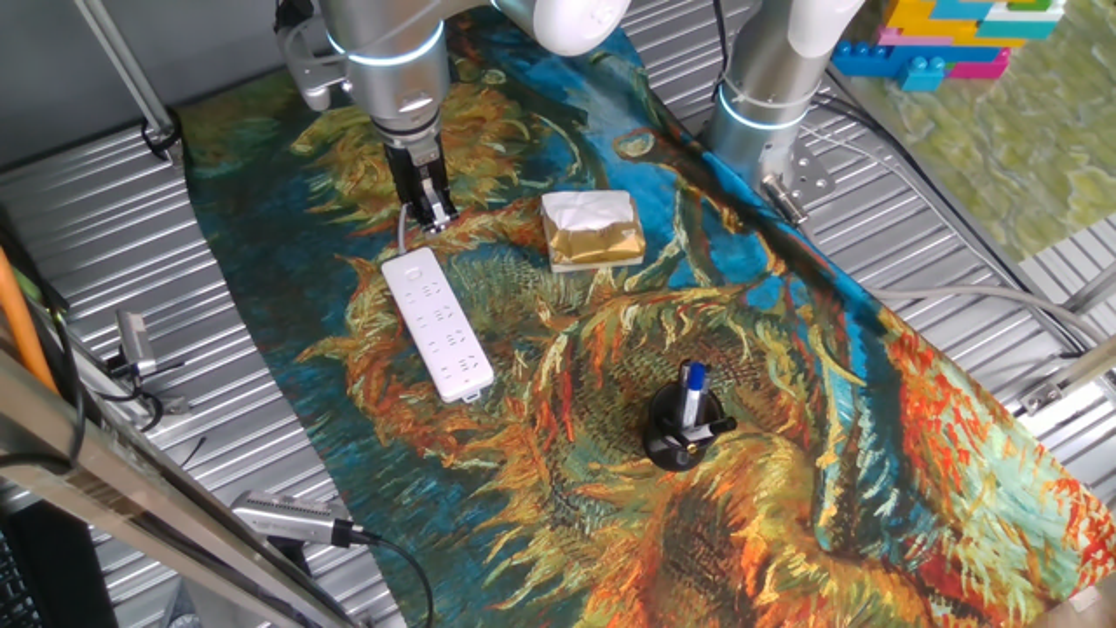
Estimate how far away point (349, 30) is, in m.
0.653
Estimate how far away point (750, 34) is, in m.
0.989
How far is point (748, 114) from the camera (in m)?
1.067
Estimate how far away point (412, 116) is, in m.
0.744
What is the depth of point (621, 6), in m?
0.649
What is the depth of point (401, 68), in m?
0.695
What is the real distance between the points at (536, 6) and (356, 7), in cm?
14.2
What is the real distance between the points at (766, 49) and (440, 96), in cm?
44.2
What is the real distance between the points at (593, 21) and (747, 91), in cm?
46.0
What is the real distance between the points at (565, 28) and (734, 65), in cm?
47.7
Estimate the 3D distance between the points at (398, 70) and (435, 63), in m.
0.037
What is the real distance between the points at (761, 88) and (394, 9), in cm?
54.8
